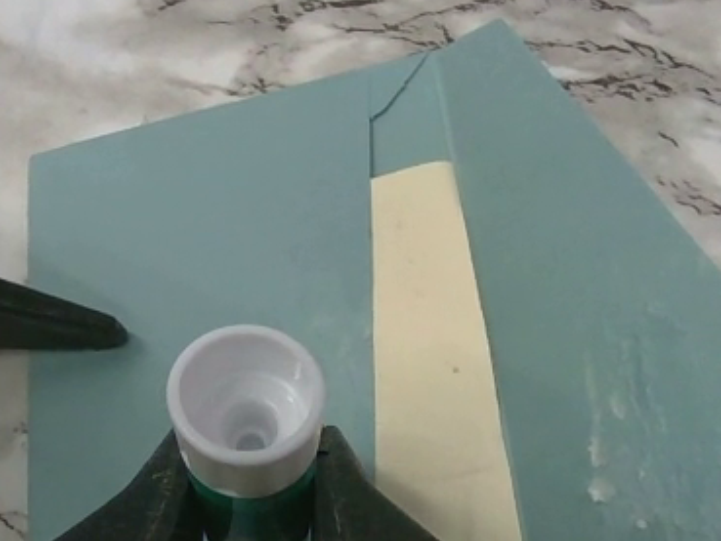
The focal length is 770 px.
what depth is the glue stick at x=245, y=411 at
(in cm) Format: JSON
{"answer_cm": 10.3}
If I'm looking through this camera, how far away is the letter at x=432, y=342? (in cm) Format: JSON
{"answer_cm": 16.6}
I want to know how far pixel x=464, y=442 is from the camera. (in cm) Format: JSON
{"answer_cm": 15.7}
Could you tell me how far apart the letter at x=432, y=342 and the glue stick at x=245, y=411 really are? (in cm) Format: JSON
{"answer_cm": 7.0}
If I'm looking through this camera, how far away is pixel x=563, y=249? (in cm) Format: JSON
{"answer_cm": 16.9}
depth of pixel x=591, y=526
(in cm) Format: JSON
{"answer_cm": 14.7}
